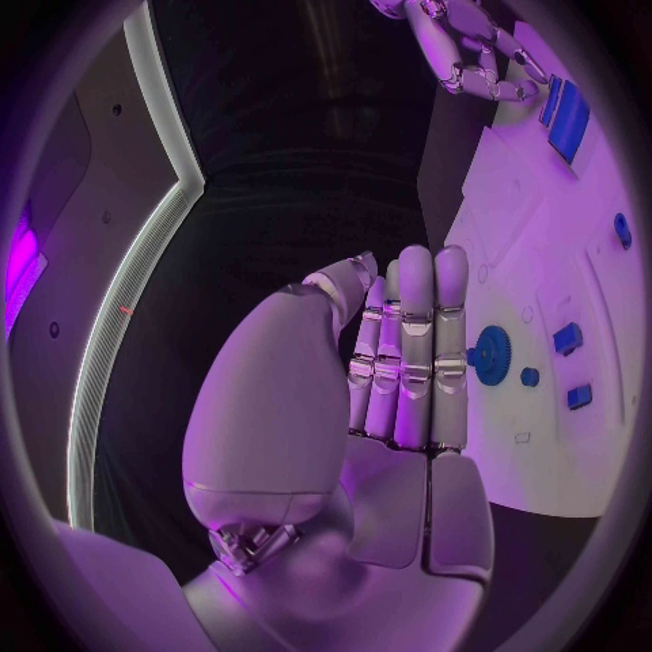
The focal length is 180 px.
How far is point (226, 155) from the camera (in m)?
1.081
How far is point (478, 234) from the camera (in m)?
0.210
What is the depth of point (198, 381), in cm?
71.4
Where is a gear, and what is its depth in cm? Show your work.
Pixel: (492, 356)
Edges: (490, 326), (490, 385)
Apparent size = 385 − 326 = 59 px
True size ≈ 5.8 cm
Distance from the camera = focal length × true size / apparent size = 180 × 5.8 / 59 = 17.7 cm
